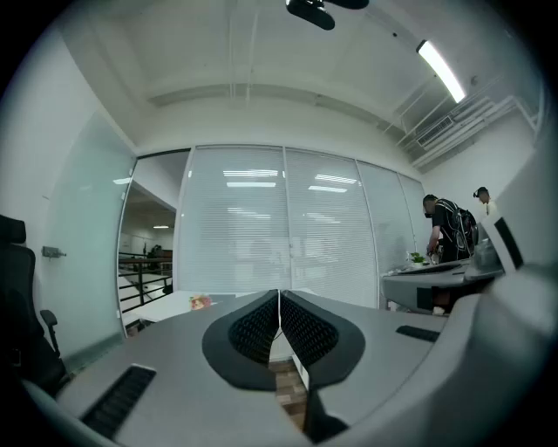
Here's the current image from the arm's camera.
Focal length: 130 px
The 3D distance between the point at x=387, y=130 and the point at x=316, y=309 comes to 4.14 m.
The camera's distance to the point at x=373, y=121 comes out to 2.09 m.
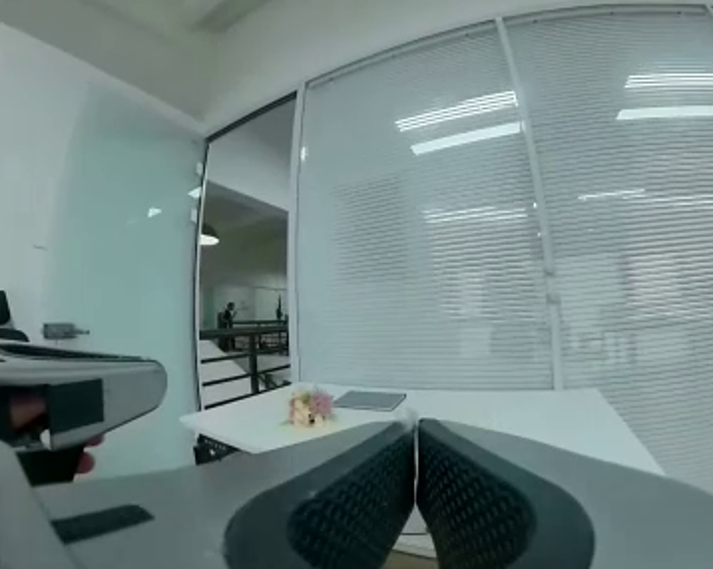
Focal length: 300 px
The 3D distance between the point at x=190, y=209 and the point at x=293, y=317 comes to 1.21 m.
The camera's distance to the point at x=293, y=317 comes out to 1.47 m.
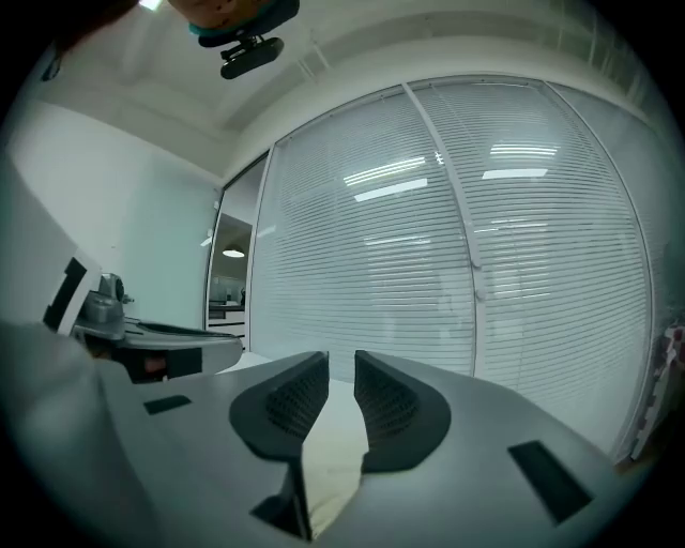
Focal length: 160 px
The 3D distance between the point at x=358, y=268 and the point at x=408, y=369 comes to 0.55 m.
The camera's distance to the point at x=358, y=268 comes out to 0.62 m.
